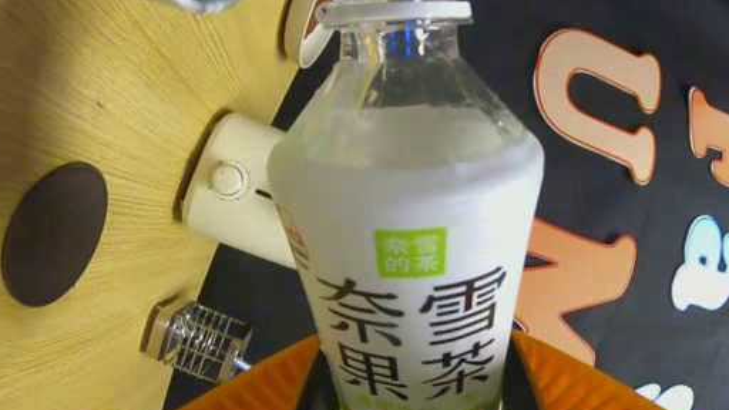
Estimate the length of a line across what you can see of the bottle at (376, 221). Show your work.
True span ≈ 5.0 cm
Endpoints: (278, 207), (526, 243)
Span in pixels = √((526 − 278)² + (243 − 207)²) = 251 px
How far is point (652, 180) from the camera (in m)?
0.79
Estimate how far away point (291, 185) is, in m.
0.08
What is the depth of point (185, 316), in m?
0.39
